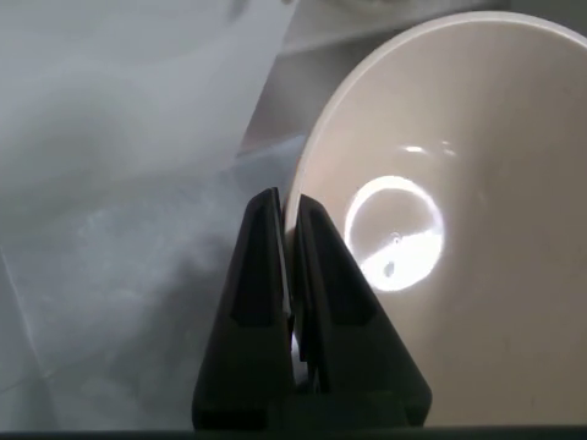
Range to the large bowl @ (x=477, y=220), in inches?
Somewhere near 7.1 inches.
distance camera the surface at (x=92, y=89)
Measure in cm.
Close to 28.6 centimetres.
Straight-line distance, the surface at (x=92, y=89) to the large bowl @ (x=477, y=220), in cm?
About 27.1 centimetres, straight-line.
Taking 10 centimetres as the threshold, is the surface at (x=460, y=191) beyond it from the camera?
yes
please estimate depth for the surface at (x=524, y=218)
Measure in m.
Close to 0.175 metres.
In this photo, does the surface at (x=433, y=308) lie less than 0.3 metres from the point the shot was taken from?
yes
